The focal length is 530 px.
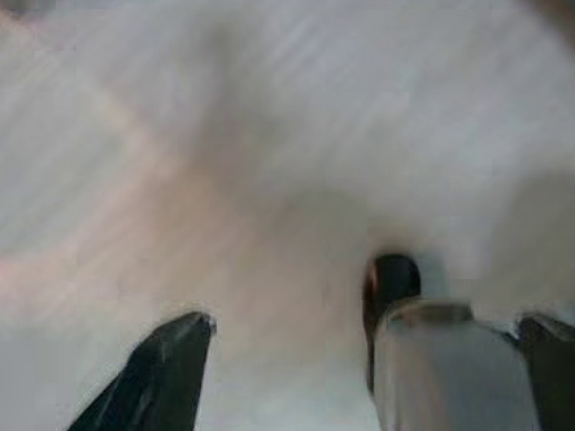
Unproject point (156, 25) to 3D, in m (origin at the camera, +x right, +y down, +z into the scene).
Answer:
(-0.154, -0.225, 0.643)

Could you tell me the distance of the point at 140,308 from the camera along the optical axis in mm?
654

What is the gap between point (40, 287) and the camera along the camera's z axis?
0.670 m

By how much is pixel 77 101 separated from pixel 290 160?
0.265 meters

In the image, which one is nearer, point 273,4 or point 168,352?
point 168,352

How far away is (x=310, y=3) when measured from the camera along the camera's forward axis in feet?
2.041

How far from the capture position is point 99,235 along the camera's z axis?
0.658 m

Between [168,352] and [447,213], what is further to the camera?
[447,213]

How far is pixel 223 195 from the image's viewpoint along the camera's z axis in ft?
2.101

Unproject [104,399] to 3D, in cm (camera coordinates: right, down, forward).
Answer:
(-2.8, 2.8, 8.2)

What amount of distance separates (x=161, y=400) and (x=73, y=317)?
2.095 feet

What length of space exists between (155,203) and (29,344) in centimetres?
24.0

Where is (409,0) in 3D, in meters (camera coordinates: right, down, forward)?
(0.141, -0.248, 0.605)

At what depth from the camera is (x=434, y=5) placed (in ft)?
1.970

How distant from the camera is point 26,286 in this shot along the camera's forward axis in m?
0.672

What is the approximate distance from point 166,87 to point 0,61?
203 mm

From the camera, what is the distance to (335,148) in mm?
621

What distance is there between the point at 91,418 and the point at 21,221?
662mm

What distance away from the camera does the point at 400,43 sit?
0.607m

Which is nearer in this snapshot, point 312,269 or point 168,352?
point 168,352

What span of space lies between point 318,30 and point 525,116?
25.9 centimetres
